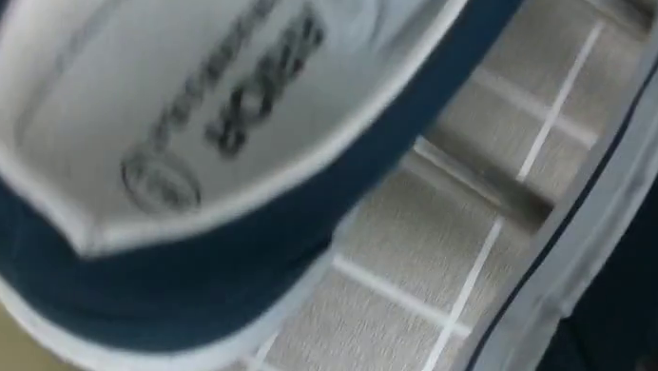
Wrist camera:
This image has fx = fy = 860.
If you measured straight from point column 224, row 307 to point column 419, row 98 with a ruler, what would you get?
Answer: The distance is about 5.2 centimetres.
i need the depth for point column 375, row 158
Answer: 15.6 centimetres from the camera.
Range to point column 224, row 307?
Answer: Maybe 15.4 centimetres.
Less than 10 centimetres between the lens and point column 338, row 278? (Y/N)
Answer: N
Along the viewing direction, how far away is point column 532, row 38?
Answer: Maybe 32.0 centimetres.
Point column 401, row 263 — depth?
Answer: 29.1 centimetres, roughly.
